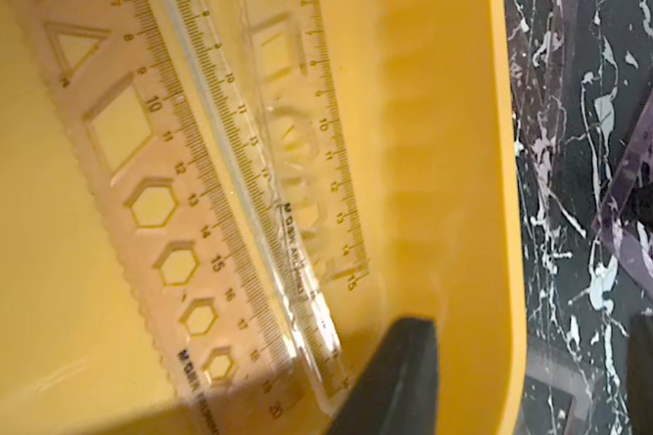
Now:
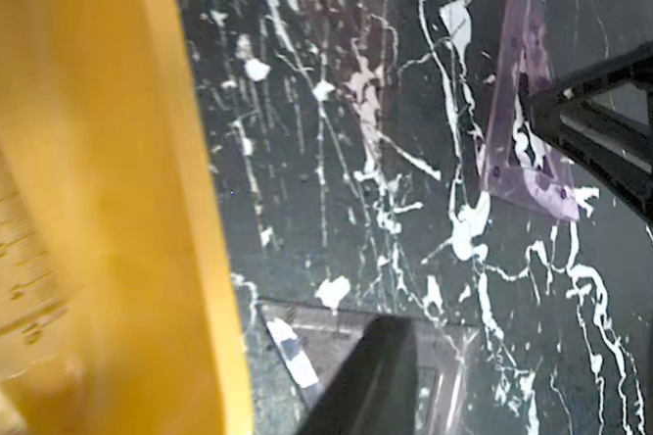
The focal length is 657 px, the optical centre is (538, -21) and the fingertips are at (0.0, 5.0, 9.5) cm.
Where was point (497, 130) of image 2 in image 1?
[624, 208]
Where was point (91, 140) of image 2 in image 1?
[396, 154]
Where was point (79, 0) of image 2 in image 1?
[416, 54]
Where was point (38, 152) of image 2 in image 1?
[363, 157]
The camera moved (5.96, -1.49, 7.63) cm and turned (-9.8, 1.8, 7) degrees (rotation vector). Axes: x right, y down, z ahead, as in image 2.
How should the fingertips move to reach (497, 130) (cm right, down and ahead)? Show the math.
In image 1: (624, 208)
Lens distortion: small
Corrected for the turn = (624, 208) rotated by (9.8, -1.8, -7) degrees = (619, 77)
Parallax in x = 619 − 497 = 122 px
Pixels from centre = 619 − 538 = 81 px
Depth = (focal length × move right − pixels from centre × move ahead) / parallax = (657 × 5.96 − 81 × 7.63) / 122 = (3915.72 − 618.03) / 122 = 3297.69 / 122 = 27.0 cm
Right of the camera ≈ -1.7 cm
Down from the camera ≈ 5.8 cm
From the fingertips = (right, down, depth) − fingertips = (-1.7, 5.8, 27.0) − (0.0, 5.0, 9.5) = (-1.7, 0.8, 17.5) cm
Would the fingertips close on that exact spot? no
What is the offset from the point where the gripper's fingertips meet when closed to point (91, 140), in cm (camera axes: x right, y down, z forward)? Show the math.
In image 1: (396, 154)
Lens distortion: small
Corrected for the turn = (396, 154) rotated by (9.8, -1.8, -7) degrees = (394, 55)
Parallax in x = 394 − 91 = 303 px
Pixels from centre = 394 − 538 = -144 px
Depth = (focal length × move right − pixels from centre × move ahead) / parallax = (657 × 5.96 − (-144) × 7.63) / 303 = (3915.72 − (-1098.72)) / 303 = 5014.44 / 303 = 16.5 cm
Right of the camera ≈ -11.2 cm
Down from the camera ≈ 3.8 cm
From the fingertips = (right, down, depth) − fingertips = (-11.2, 3.8, 16.5) − (0.0, 5.0, 9.5) = (-11.2, -1.2, 7.0) cm
Would the fingertips close on that exact spot? no
